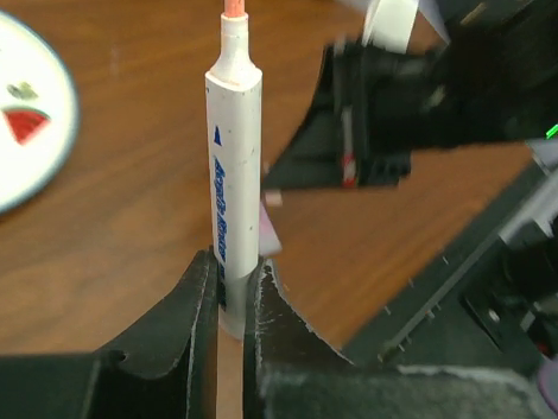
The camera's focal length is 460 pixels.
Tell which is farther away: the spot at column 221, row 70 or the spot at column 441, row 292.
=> the spot at column 441, row 292
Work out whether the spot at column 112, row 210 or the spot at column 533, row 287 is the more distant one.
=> the spot at column 533, row 287
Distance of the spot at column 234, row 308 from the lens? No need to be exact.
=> 10 cm
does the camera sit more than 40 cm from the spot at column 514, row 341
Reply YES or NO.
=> YES
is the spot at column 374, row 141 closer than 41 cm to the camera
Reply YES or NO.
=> YES
